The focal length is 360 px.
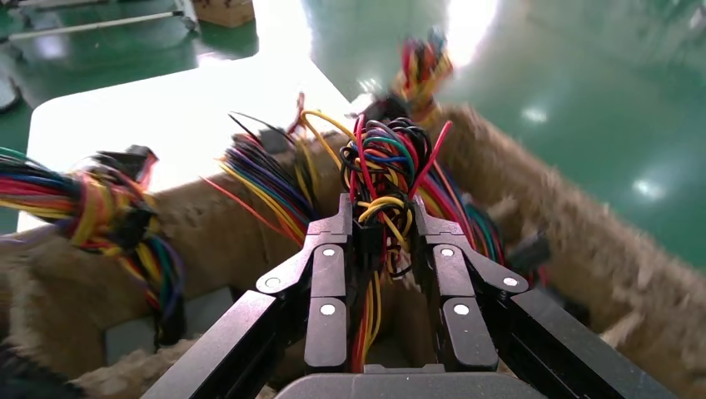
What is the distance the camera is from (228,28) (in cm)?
260.3

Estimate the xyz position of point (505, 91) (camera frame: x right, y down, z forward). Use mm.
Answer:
(907, -680, 2180)

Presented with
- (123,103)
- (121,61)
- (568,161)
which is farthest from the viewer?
(121,61)

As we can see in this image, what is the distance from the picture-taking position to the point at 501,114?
2.02 metres

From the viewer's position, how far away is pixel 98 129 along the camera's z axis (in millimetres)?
696

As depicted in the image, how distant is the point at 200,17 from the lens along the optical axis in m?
2.63

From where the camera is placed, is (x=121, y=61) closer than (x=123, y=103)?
No

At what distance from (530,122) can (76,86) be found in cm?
258.8

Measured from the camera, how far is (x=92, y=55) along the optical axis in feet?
7.61

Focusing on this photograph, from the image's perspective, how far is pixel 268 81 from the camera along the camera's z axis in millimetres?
827

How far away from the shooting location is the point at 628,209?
158.9cm

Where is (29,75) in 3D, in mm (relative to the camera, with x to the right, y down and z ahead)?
(-1934, -764, 2137)

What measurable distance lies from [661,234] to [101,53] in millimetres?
3235

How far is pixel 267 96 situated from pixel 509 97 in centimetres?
178.2

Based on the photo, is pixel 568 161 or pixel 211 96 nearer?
pixel 211 96

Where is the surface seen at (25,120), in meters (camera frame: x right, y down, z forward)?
(-1.699, -0.431, 1.853)

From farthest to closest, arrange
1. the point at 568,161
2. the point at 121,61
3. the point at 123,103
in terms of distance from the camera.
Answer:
the point at 121,61, the point at 568,161, the point at 123,103

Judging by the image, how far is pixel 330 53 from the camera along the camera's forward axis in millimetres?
2438

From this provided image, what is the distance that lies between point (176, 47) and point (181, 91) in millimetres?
1977

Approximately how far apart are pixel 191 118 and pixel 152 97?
127mm

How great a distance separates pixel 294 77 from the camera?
840mm

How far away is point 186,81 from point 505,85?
1975 mm

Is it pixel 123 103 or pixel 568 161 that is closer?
pixel 123 103
